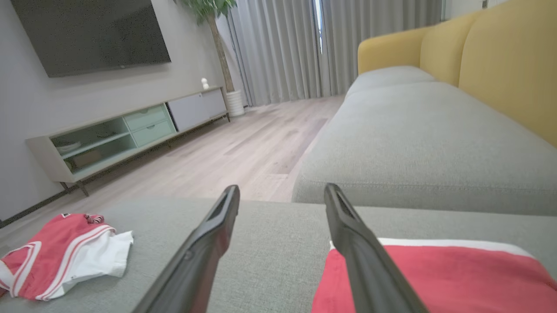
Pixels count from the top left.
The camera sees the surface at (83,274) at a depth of 253 millimetres.
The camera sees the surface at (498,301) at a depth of 123 millimetres.
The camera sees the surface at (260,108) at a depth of 3559 millimetres.
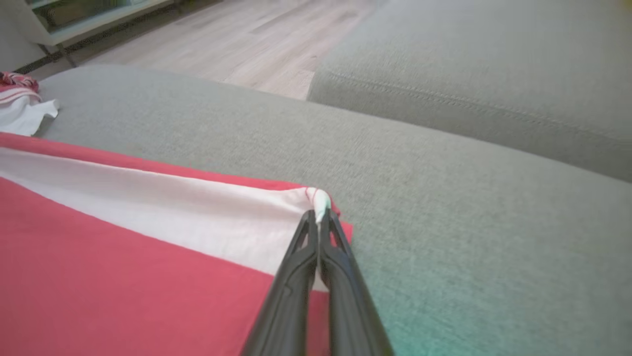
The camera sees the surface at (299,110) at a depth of 241 millimetres.
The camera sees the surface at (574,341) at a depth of 100 millimetres.
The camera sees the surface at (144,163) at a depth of 179 millimetres.
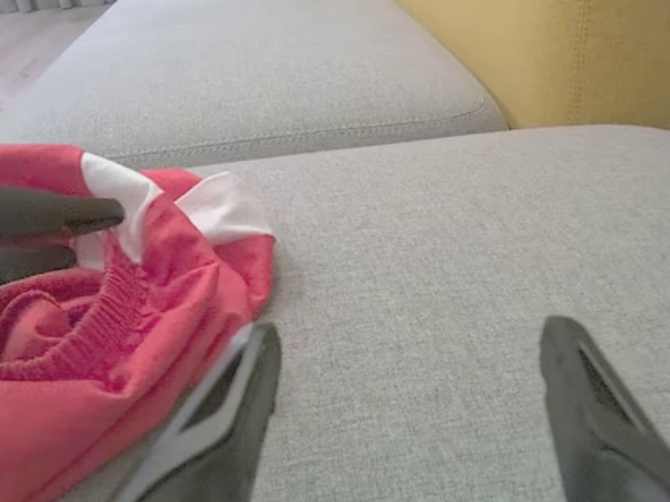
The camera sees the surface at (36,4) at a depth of 3508 millimetres.
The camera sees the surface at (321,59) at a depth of 748 millimetres.
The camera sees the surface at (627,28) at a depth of 578 millimetres.
